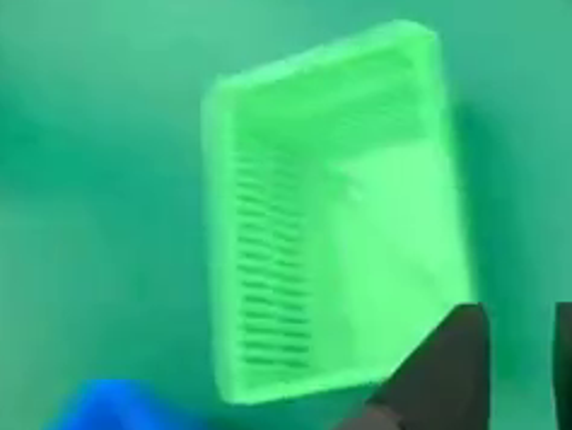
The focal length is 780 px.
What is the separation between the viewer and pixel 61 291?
1.602ft

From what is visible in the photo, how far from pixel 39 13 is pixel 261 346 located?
321mm

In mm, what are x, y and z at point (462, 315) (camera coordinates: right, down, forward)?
(22, 13, 97)

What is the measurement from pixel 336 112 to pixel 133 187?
0.151m

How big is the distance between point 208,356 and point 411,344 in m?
0.118

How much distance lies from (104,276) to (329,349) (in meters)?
0.159

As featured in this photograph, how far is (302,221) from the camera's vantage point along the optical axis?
0.393 meters

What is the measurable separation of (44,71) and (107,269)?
15.2 cm

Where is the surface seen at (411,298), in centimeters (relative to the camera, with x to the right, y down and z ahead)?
(5.9, 3.9, 35.8)

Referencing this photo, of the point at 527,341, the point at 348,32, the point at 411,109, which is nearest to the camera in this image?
the point at 527,341

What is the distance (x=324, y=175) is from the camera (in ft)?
1.310

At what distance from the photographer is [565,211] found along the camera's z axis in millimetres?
331

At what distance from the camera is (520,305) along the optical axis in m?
0.334

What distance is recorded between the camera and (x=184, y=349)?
431mm

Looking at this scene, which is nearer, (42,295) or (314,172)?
(314,172)

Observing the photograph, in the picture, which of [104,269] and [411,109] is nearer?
[411,109]

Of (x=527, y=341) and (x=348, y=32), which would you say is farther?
(x=348, y=32)

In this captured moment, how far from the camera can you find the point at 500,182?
35.2 cm

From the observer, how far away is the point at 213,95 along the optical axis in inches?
18.13

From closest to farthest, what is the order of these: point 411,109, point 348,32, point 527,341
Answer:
point 527,341 → point 411,109 → point 348,32

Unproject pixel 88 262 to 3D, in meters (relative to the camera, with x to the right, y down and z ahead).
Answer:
(-0.111, 0.027, 0.482)

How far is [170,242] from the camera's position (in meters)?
0.453

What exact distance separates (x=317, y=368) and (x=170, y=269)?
4.59 inches
